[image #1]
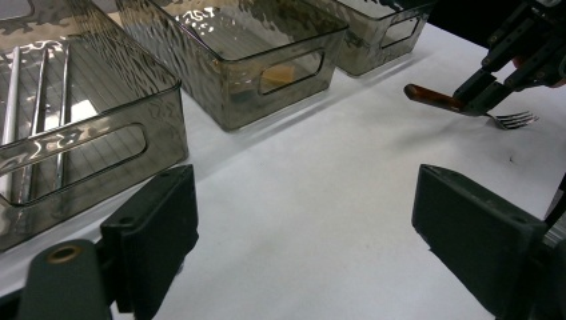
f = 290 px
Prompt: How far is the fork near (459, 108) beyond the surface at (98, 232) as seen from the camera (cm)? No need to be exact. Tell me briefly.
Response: About 10 centimeters.

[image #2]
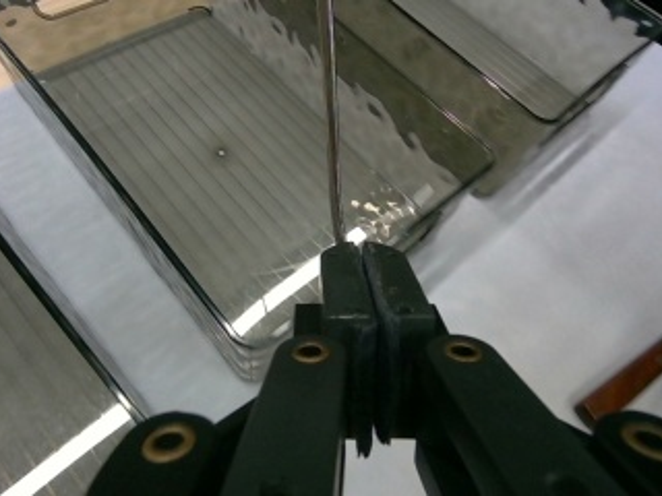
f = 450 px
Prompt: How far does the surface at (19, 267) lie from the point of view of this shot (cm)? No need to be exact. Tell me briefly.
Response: Its depth is about 16 centimeters.

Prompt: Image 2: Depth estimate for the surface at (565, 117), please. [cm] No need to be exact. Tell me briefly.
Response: It's roughly 24 centimeters from the lens.

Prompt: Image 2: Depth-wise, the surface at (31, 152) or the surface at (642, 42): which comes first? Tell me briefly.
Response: The surface at (31, 152), it seems.

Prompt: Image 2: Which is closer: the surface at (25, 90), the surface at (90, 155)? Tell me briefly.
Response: It looks like the surface at (90, 155) is nearer.

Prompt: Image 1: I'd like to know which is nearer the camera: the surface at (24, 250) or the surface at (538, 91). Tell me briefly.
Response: The closer one is the surface at (24, 250).

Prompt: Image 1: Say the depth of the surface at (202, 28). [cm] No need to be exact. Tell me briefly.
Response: Depth: 41 centimeters.

